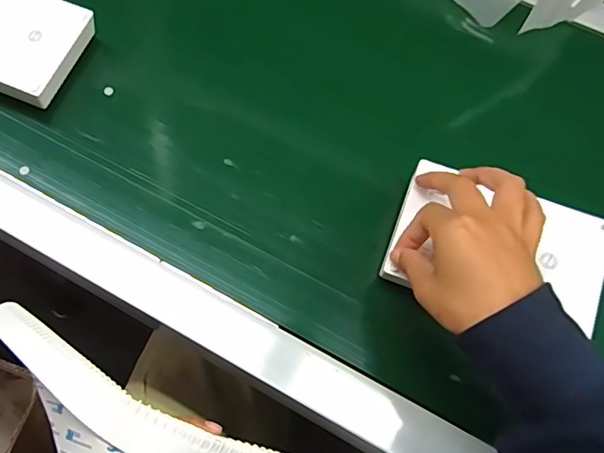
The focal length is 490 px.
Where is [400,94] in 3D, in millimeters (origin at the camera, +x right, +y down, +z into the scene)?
(136, -193, 772)

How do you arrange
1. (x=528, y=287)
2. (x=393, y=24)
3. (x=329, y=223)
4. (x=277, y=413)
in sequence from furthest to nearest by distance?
(x=329, y=223) > (x=393, y=24) > (x=277, y=413) > (x=528, y=287)

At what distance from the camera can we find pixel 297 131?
795 millimetres

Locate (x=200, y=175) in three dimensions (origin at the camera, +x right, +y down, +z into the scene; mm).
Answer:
(-171, -84, 799)

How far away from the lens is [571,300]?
0.389 meters

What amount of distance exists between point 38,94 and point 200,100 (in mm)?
392

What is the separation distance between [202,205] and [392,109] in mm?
330

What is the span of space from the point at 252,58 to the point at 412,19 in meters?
0.225

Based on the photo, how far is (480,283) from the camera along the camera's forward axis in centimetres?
30.1

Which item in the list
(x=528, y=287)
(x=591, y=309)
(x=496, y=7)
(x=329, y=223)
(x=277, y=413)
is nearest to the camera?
(x=528, y=287)

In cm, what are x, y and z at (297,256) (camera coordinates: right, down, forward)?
(-1.3, 5.2, 84.6)

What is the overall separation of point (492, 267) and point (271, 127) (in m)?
0.541

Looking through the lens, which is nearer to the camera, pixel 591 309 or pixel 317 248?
pixel 591 309

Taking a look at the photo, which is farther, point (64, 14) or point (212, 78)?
point (212, 78)

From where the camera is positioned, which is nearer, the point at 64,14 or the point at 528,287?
the point at 528,287

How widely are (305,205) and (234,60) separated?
25.6cm

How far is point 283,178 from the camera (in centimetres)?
81.8

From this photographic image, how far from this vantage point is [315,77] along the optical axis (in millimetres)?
766

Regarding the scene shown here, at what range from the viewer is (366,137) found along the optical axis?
79.7 centimetres

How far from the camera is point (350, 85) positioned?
0.772 meters

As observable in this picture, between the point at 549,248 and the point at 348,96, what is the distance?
0.445 metres

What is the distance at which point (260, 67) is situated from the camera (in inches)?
29.68

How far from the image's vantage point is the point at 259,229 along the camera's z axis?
2.718 feet
